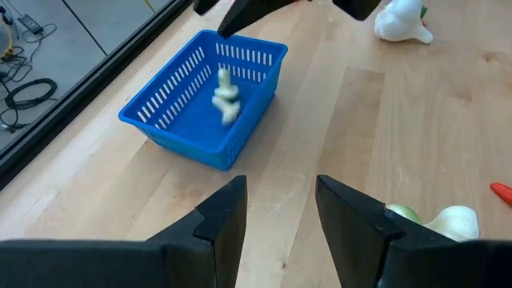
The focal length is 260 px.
Forward distance along the gripper's pointing direction, fingertips to the blue basket at 171,111? Answer in m. 0.189 m
Where's the blue basket at 171,111 relative to the claw, left or right? Left
